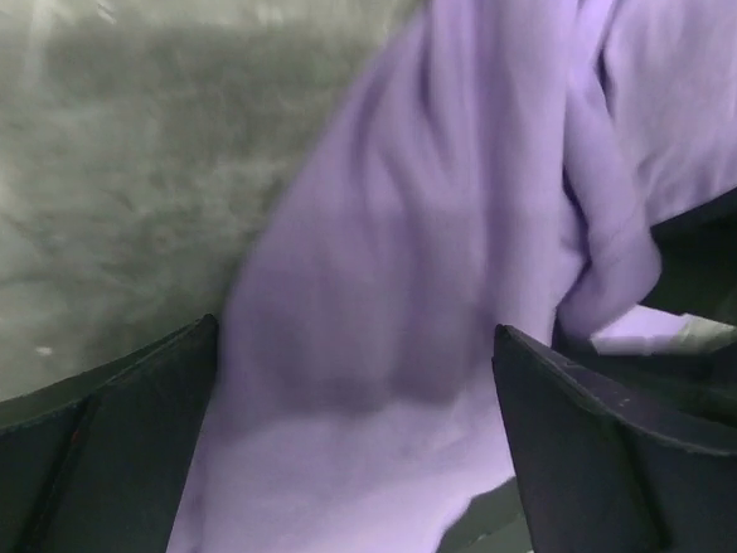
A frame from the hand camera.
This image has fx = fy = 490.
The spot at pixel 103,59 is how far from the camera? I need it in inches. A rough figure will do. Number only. 5
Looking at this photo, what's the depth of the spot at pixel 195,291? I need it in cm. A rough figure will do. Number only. 15
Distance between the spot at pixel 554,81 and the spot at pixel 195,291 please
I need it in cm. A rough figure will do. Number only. 13
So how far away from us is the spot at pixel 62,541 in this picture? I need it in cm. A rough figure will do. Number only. 8
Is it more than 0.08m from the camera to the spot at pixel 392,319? Yes.
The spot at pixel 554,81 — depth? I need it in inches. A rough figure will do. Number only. 6
